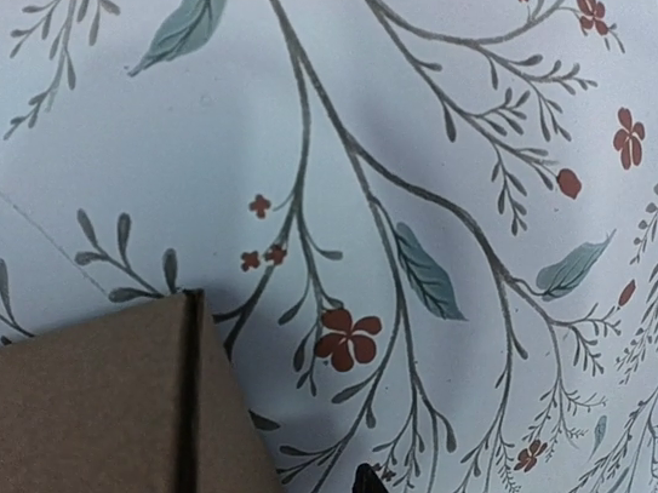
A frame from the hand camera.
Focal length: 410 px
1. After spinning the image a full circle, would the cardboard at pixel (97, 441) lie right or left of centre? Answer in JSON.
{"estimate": "left"}
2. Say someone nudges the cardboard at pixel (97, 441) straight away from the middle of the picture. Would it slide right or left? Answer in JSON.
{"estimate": "left"}
